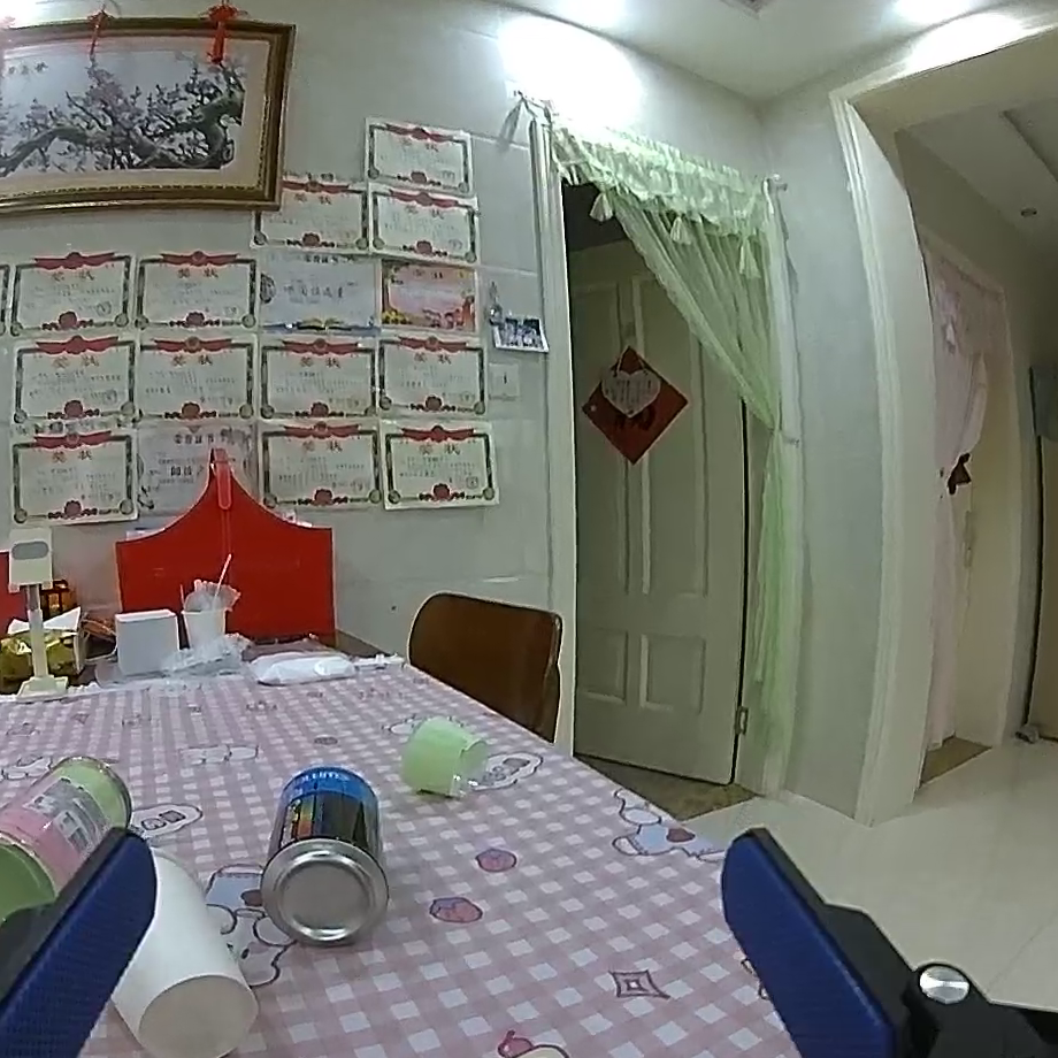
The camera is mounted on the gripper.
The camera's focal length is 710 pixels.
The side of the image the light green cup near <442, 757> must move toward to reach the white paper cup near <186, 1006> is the left.
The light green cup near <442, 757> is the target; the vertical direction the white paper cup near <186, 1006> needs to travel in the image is up.
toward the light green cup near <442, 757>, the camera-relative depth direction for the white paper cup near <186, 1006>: farther
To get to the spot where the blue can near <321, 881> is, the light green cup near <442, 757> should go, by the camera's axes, 6.2 cm to the left, 2.9 cm down and 19.8 cm back.
